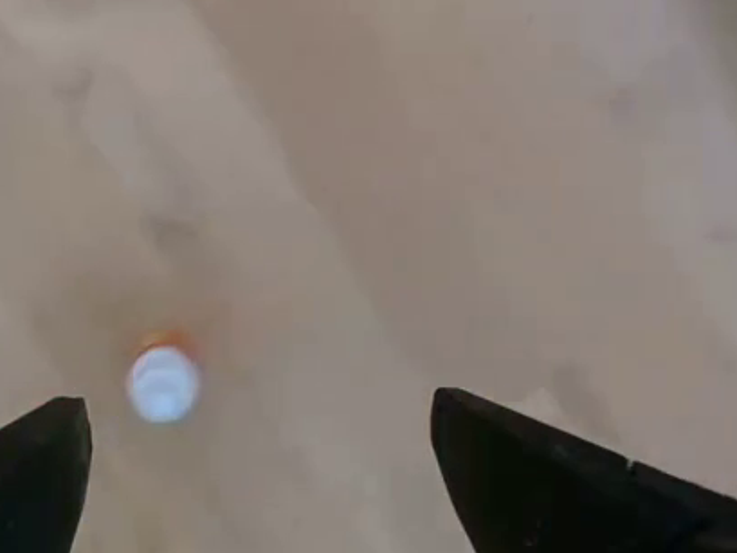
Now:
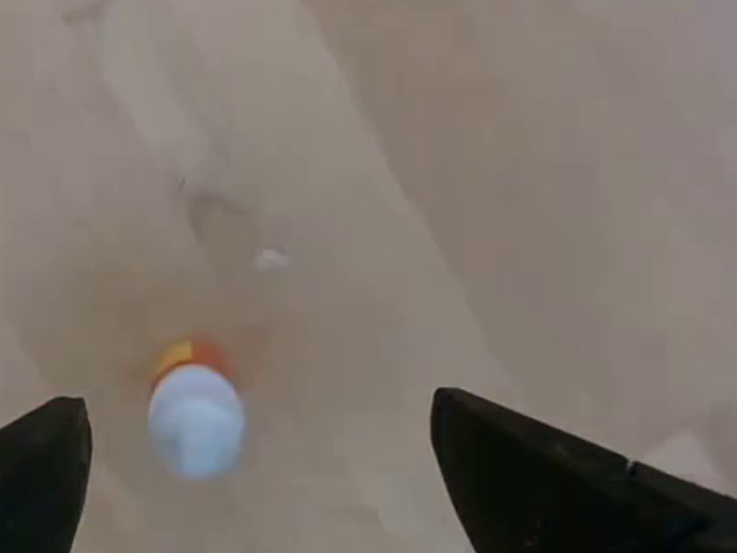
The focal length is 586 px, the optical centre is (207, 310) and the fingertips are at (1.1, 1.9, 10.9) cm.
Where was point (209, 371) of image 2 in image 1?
[174, 351]
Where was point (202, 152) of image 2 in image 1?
[167, 195]
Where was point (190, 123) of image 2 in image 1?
[156, 173]
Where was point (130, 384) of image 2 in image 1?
[116, 362]
